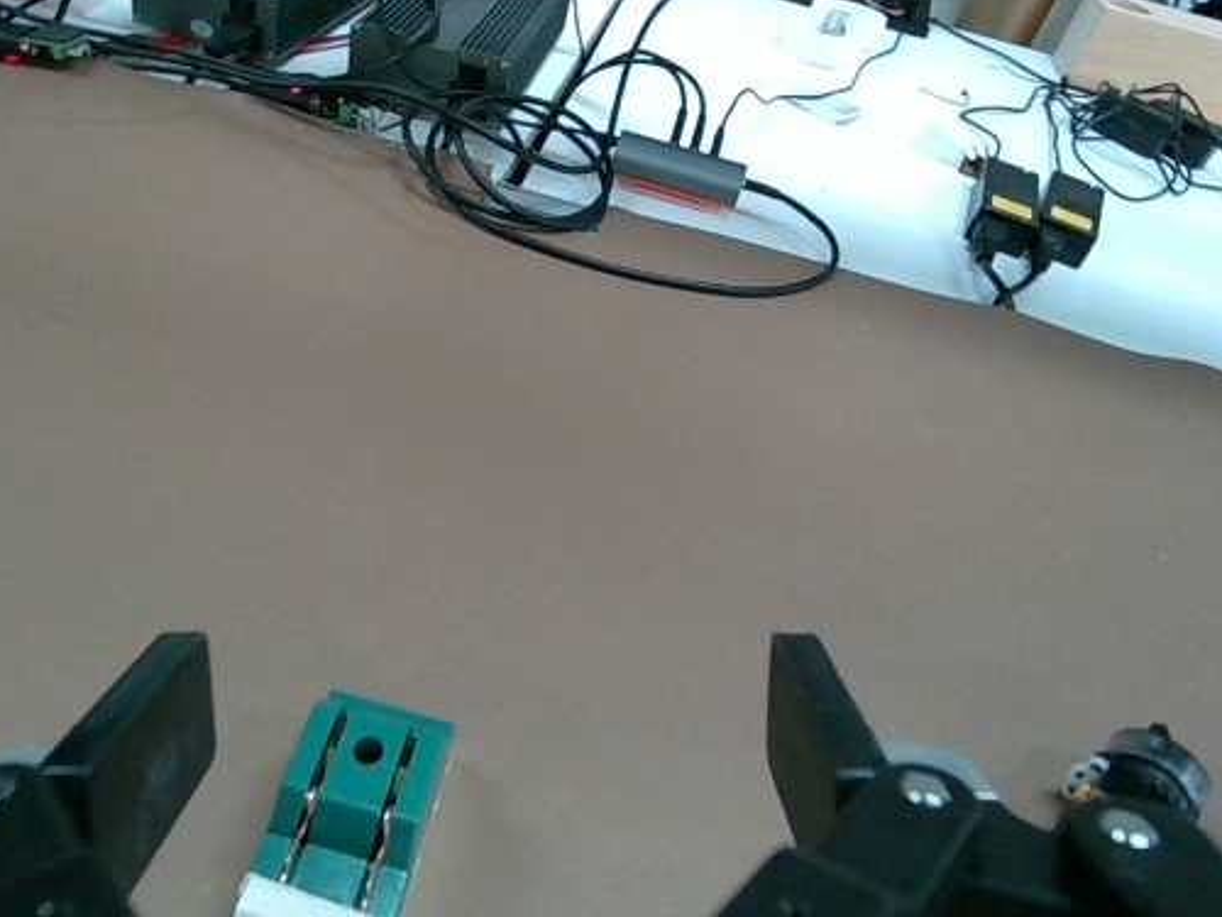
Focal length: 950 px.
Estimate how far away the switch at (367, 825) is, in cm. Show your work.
True size: about 4.2 cm
Edges: (276, 799), (422, 842)
Size in pixels = sqrt((422 - 276)^2 + (842 - 799)^2) = 152 px
Depth = focal length * true size / size in pixels = 950 * 4.2 / 152 = 26.2 cm
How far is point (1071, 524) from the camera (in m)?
0.484
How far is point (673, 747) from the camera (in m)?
0.345
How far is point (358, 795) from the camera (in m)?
0.262
